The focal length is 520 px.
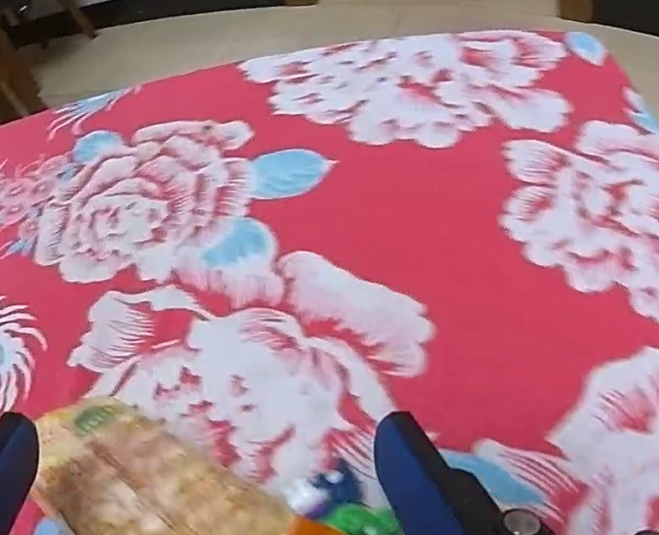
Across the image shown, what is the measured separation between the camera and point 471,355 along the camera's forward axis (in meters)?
0.16

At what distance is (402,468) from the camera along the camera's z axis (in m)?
0.10

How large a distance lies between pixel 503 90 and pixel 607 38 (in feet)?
4.35

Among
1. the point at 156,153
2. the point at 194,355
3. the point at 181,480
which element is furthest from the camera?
the point at 156,153

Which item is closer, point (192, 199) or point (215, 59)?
point (192, 199)

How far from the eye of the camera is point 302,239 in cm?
20.0

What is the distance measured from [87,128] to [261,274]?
18.0cm

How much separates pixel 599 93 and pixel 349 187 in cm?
14.4

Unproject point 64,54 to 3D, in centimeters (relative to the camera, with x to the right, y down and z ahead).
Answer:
(-105.2, -91.1, 180.0)

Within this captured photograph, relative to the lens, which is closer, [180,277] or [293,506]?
[293,506]

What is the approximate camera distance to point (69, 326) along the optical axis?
19.1 cm

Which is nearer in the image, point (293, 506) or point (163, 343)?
point (293, 506)

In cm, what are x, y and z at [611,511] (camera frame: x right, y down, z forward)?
(8.5, 6.6, 12.0)

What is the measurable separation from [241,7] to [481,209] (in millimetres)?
1744

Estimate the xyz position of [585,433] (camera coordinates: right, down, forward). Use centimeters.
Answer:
(7.9, 4.7, 13.6)

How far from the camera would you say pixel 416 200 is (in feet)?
0.66

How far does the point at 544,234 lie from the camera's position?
7.16 inches

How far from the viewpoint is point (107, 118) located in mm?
289

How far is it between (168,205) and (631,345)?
199 millimetres

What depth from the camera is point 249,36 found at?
59.17 inches

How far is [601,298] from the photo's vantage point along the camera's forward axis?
0.16 m

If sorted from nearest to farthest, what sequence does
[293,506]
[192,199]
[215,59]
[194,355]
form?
[293,506] < [194,355] < [192,199] < [215,59]

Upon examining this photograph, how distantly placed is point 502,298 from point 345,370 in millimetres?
59
